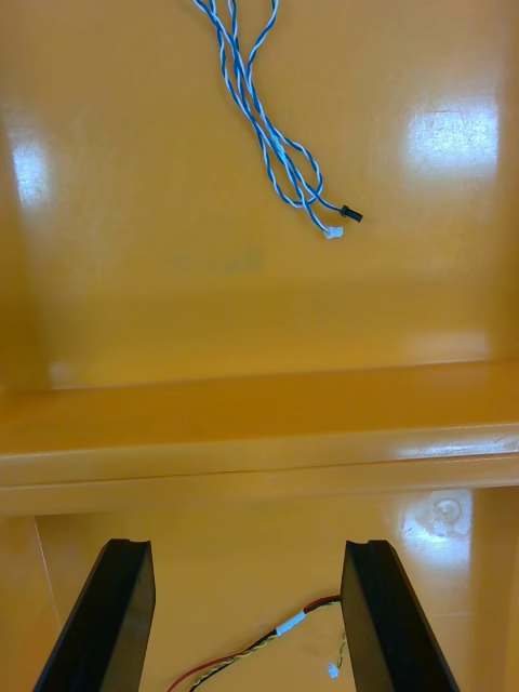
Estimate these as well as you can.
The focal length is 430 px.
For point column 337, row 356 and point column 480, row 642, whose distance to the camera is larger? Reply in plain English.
The more distant is point column 480, row 642.
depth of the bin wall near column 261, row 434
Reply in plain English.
The depth is 18.3 centimetres.
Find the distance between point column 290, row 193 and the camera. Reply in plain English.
Its depth is about 21.2 centimetres.
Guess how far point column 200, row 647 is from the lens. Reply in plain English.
Its depth is about 29.0 centimetres.
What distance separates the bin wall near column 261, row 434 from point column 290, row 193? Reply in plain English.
That's roughly 11.9 centimetres.
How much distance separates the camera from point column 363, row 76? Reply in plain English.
19.9 centimetres.
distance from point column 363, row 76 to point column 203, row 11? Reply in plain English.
Somewhere around 7.9 centimetres.
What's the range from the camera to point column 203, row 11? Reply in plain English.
About 19.1 centimetres from the camera.
